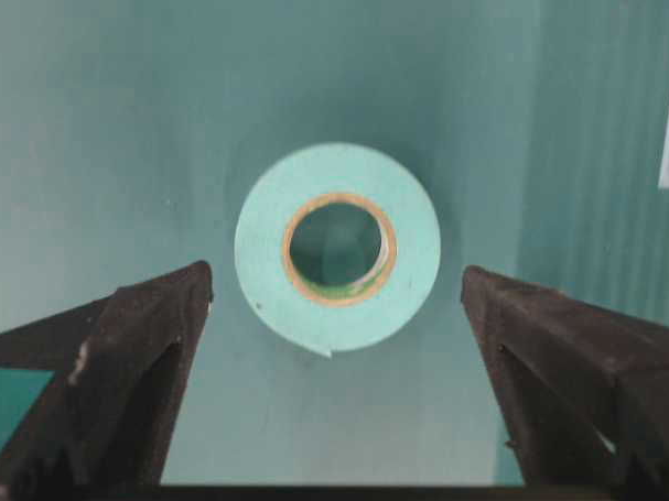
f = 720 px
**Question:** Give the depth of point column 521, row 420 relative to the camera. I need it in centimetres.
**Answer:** around 12.8 centimetres

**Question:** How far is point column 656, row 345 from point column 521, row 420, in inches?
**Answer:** around 1.4 inches

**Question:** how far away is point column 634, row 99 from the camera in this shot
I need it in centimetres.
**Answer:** around 19.5 centimetres

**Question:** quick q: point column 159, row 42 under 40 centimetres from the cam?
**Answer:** yes

